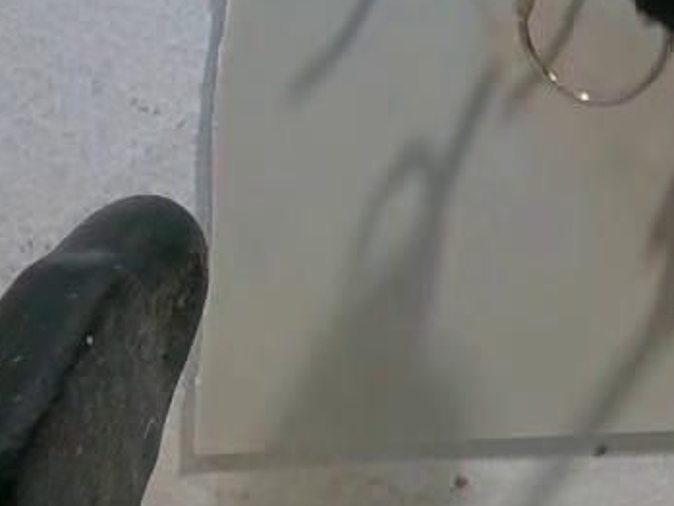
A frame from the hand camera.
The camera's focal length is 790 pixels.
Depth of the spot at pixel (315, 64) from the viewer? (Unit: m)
0.220 m
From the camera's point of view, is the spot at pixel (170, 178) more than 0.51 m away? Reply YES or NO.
NO
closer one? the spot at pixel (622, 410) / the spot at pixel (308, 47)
the spot at pixel (308, 47)
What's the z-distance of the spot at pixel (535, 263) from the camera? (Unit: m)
0.254 m
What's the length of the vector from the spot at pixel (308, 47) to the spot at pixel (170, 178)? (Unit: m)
0.055 m
